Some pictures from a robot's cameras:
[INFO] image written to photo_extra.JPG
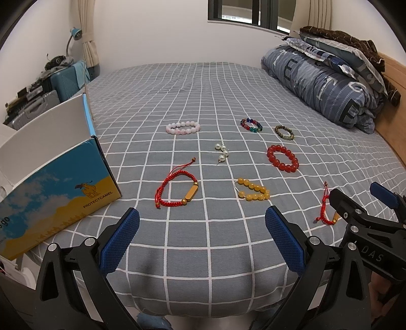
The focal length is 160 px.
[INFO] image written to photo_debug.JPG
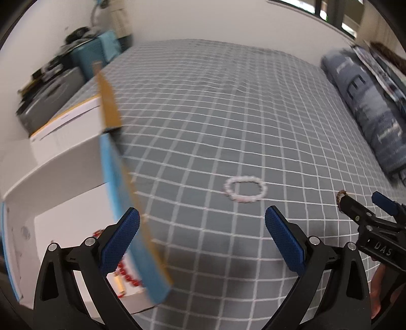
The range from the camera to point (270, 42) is 71 cm.
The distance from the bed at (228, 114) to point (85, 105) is 42 cm.
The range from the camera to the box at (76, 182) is 23 cm.
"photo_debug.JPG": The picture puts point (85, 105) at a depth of 33 cm.
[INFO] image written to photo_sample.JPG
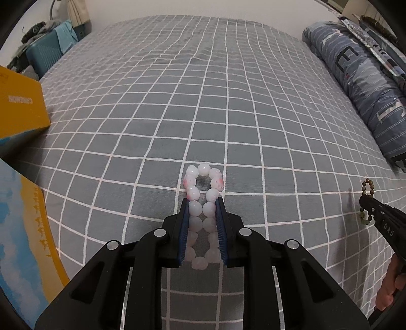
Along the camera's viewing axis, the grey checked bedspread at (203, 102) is 25 cm out.
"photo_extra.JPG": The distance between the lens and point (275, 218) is 9 cm.
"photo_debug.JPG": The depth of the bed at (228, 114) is 42 cm.
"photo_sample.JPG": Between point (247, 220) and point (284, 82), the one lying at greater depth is point (284, 82).
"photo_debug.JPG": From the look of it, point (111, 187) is 15 cm from the camera.
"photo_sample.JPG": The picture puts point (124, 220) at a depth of 14 cm.
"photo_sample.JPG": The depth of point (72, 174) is 16 cm.
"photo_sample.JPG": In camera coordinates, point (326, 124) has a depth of 27 cm.
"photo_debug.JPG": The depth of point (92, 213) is 24 cm.
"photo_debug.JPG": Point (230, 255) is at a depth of 21 cm.
